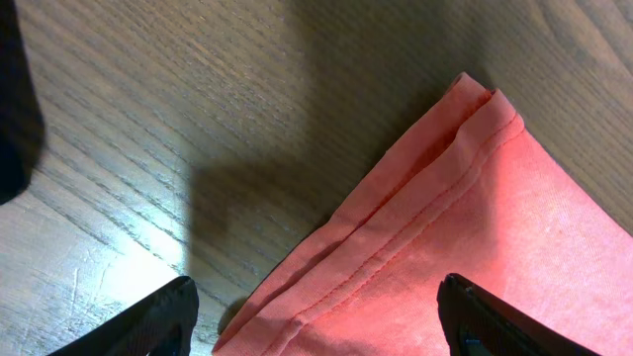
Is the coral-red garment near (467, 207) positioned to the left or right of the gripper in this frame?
Confirmed: right.
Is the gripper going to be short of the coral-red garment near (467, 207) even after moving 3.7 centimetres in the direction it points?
Yes
